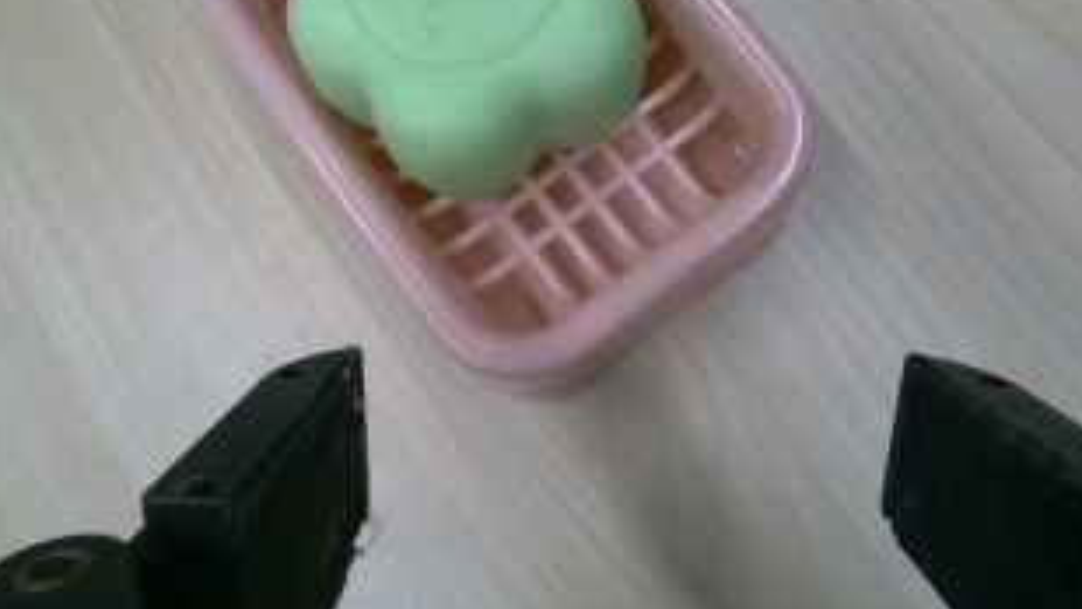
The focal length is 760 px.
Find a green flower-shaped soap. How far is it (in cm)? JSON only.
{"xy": [467, 36], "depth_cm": 12.8}
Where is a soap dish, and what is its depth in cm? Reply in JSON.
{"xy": [544, 271], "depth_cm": 15.8}
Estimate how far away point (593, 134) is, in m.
0.144
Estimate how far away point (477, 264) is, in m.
0.160
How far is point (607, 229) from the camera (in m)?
0.162
